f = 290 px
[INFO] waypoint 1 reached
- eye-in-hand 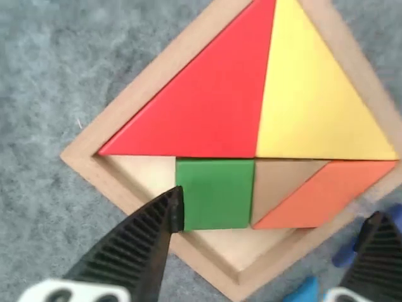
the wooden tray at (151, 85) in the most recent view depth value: 12.0 centimeters
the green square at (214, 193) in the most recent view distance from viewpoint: 13.6 centimeters
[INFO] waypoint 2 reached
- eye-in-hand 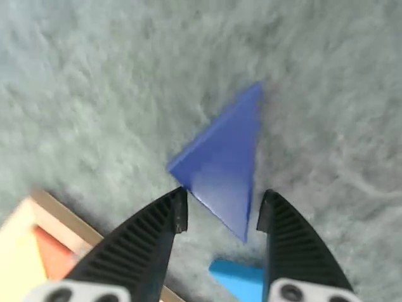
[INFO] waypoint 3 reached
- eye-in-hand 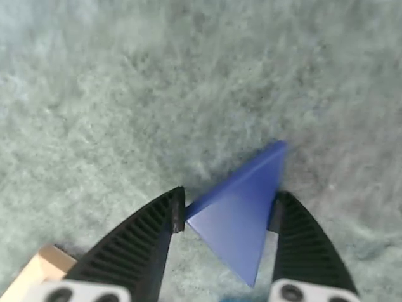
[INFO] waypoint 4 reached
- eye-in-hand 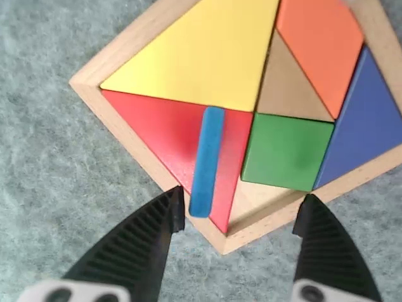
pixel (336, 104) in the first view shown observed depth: 12.6 centimeters
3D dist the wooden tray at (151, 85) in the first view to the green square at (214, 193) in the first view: 5.7 centimeters
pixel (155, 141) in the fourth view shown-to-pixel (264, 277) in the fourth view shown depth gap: 3.2 centimeters
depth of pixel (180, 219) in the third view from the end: 12.2 centimeters
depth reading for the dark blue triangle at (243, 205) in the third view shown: 13.1 centimeters
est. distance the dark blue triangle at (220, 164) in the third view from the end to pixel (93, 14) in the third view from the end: 7.9 centimeters
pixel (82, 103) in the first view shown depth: 12.7 centimeters
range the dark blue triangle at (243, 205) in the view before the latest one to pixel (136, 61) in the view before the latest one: 7.9 centimeters
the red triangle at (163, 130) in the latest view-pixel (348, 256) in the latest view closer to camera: pixel (348, 256) in the latest view
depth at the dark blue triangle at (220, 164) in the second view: 12.5 centimeters
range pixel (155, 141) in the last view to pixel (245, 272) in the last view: 10.3 centimeters
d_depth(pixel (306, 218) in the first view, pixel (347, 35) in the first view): 2.8 centimeters
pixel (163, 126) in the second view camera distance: 12.6 centimeters
